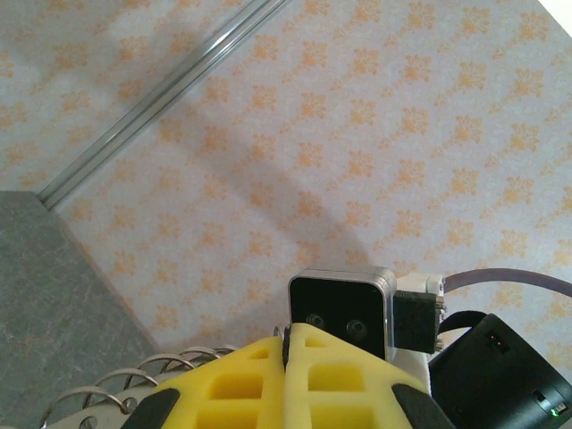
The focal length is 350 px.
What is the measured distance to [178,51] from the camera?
0.62m

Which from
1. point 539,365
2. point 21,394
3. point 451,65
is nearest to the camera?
point 539,365

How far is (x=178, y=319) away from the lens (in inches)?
28.11

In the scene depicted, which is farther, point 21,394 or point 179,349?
point 179,349

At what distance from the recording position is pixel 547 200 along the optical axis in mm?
618

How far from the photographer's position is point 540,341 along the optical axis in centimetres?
63.8

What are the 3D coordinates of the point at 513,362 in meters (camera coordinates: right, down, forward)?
(0.121, 0.077, 0.181)

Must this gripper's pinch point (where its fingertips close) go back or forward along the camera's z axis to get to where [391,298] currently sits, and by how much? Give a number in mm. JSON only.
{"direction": "forward", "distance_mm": 47}

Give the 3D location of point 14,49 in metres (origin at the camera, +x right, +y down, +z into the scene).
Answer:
(-0.316, -0.197, 0.413)

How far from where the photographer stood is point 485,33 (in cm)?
61.5

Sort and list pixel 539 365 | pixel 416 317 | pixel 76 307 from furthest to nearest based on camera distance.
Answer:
pixel 76 307, pixel 539 365, pixel 416 317

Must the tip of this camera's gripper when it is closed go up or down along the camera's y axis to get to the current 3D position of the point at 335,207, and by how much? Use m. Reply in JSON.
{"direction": "up", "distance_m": 0.049}

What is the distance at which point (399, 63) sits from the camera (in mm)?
638

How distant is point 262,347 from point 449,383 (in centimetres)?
16.2

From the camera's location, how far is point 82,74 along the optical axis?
0.52 m

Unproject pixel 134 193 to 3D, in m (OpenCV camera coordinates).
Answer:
(-0.298, -0.044, 0.710)

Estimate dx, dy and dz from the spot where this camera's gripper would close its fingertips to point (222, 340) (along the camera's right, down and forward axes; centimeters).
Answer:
(-12.1, 21.8, 61.2)

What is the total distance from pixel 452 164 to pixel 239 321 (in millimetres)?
504

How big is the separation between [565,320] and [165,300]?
75.4 centimetres

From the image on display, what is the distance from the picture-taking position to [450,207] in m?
0.64

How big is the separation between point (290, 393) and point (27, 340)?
1.819 ft

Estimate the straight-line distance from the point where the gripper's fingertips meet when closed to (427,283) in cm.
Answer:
8.5

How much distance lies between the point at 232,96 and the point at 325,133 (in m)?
0.19

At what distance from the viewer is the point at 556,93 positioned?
0.60 m

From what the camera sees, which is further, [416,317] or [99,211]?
[99,211]

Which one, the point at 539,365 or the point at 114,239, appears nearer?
the point at 539,365

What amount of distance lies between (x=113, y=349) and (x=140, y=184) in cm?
31.3
